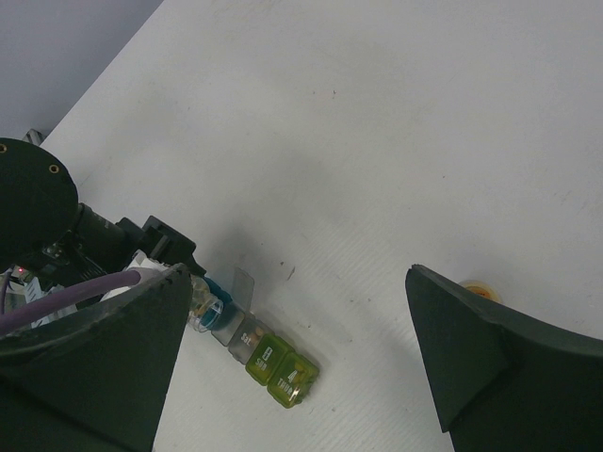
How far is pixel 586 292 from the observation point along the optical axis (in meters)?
0.263

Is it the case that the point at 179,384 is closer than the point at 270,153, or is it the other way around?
the point at 179,384

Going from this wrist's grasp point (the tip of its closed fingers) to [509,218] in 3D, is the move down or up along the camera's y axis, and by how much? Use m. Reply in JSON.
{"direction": "up", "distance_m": 0.026}

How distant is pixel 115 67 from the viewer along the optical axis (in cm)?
68.8

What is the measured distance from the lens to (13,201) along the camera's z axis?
0.175 metres

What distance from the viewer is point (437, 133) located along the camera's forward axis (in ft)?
1.162

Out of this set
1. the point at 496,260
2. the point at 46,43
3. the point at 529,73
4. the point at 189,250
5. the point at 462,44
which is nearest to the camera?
the point at 189,250

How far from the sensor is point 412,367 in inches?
11.71

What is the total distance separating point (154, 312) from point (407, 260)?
0.257 m

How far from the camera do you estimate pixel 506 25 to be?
0.359 m

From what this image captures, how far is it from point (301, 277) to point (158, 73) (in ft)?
1.513

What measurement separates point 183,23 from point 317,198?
0.461 m

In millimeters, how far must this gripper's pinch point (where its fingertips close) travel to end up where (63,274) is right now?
190

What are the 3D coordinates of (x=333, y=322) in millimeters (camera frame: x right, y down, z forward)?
(28, 87, 339)

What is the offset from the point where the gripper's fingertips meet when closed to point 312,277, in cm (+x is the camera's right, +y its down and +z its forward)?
(1.1, 3.0, 21.4)

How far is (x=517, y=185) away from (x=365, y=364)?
7.88 inches

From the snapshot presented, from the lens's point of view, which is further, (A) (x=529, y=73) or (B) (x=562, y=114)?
(A) (x=529, y=73)

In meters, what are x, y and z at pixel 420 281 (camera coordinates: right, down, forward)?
(0.043, 0.019, 0.133)

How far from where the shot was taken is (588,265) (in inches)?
10.52

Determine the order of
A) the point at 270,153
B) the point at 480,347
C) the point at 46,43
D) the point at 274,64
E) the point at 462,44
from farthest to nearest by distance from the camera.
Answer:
the point at 46,43 → the point at 274,64 → the point at 270,153 → the point at 462,44 → the point at 480,347

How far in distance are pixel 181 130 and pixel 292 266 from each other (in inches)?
11.50

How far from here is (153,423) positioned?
11.1 centimetres

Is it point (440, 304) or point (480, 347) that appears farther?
point (440, 304)

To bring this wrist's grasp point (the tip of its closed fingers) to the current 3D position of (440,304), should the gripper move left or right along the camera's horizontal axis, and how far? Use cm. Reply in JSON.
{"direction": "right", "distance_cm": 4.4}

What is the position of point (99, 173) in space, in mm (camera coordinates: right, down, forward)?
(-331, -89, 591)

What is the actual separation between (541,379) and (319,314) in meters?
0.287

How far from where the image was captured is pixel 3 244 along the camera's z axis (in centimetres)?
17.4
